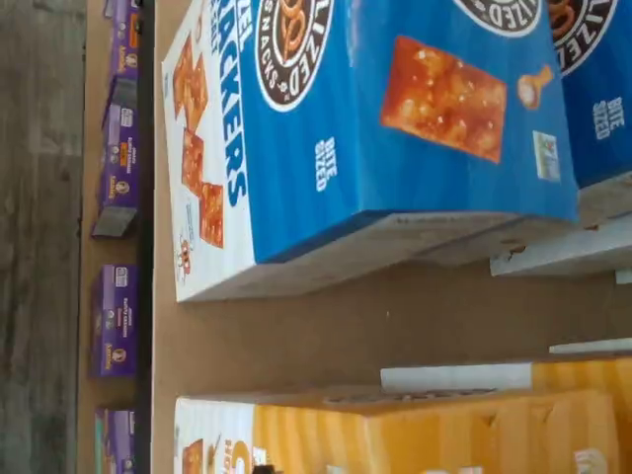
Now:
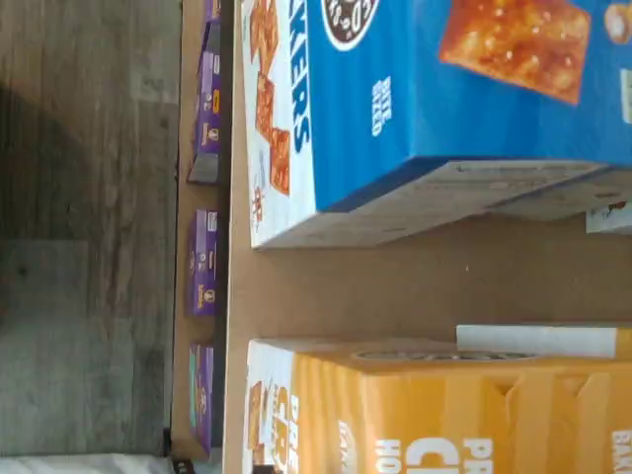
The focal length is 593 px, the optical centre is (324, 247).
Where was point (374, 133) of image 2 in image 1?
[319, 188]
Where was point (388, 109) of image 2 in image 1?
[333, 166]
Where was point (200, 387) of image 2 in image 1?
[109, 455]
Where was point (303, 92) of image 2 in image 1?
[238, 148]
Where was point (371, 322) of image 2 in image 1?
[300, 371]
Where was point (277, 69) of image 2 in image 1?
[207, 126]
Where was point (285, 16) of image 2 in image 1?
[215, 76]
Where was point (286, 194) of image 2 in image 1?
[220, 246]
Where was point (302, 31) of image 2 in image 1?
[235, 91]
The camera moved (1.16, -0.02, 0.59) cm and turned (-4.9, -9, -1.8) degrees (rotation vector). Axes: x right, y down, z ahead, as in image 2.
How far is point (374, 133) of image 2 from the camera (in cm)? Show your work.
Same point in image 1: (319, 188)
Lens distortion: small
Corrected for the turn = (319, 188) rotated by (4.9, 9, 1.8) degrees = (416, 136)
Parallax in x = 416 - 374 = 42 px
Pixels from centre = 416 - 324 = 92 px
Depth = (focal length * move right - pixels from centre * move ahead) / parallax = (593 * 1.16 - 92 * 0.59) / 42 = (687.88 - 54.28) / 42 = 633.6 / 42 = 15.1 cm
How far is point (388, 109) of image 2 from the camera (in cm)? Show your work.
Same point in image 1: (333, 166)
Lens distortion: small
Corrected for the turn = (333, 166) rotated by (4.9, 9, 1.8) degrees = (432, 114)
Parallax in x = 432 - 388 = 44 px
Pixels from centre = 432 - 324 = 108 px
Depth = (focal length * move right - pixels from centre * move ahead) / parallax = (593 * 1.16 - 108 * 0.59) / 44 = (687.88 - 63.72) / 44 = 624.16 / 44 = 14.2 cm
